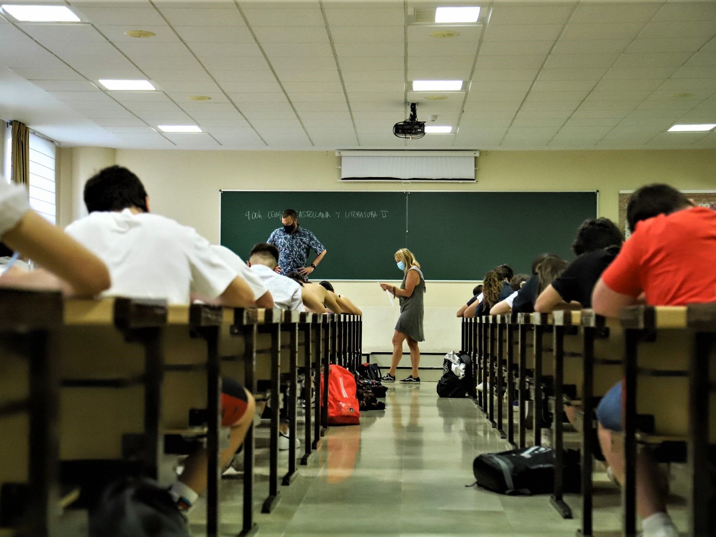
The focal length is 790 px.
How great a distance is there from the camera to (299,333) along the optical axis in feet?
12.4

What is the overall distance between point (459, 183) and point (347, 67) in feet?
13.5

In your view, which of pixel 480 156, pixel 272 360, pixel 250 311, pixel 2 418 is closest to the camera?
pixel 2 418

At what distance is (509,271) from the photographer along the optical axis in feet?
23.9

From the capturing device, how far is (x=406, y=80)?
7138mm

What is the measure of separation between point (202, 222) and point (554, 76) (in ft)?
17.8

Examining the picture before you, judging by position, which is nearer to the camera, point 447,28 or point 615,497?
point 615,497

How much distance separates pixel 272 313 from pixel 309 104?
5787 mm

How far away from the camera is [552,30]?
5844 mm

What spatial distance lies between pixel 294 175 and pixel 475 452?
279 inches

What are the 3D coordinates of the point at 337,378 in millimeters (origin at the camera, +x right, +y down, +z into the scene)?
(-132, 722, 5214)

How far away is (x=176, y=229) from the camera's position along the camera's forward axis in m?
2.18

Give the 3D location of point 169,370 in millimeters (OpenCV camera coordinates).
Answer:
(-445, 241, 1874)

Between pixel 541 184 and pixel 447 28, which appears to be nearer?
pixel 447 28

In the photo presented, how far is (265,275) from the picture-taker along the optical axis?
14.5ft

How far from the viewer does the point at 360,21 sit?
5.66m

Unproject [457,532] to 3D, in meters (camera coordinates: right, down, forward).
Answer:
(0.31, 0.82, 2.49)

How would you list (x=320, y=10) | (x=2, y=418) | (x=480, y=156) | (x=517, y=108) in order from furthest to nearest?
(x=480, y=156) → (x=517, y=108) → (x=320, y=10) → (x=2, y=418)

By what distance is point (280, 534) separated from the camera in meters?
2.44

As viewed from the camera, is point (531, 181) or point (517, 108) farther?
point (531, 181)

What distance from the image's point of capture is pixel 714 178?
1035 cm

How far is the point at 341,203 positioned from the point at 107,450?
931cm

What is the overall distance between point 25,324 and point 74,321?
0.82ft
